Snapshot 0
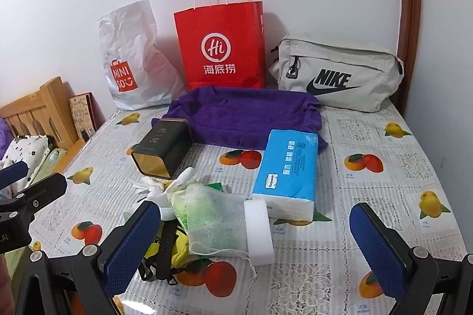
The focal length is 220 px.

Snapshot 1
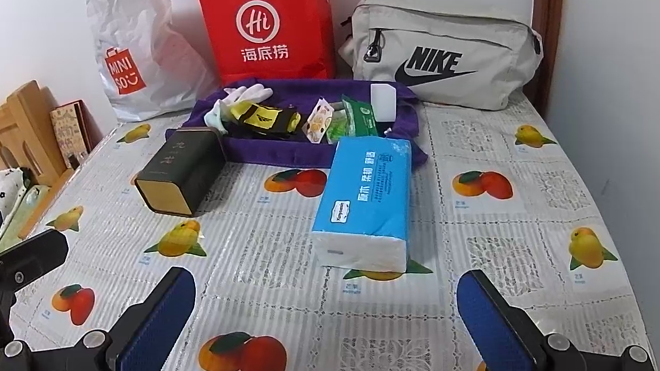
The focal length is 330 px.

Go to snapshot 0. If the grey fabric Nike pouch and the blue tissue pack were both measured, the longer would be the grey fabric Nike pouch.
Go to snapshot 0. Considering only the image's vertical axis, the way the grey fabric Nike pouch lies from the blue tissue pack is up.
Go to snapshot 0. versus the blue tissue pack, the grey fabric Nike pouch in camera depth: farther
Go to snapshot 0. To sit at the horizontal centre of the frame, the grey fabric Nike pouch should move left.
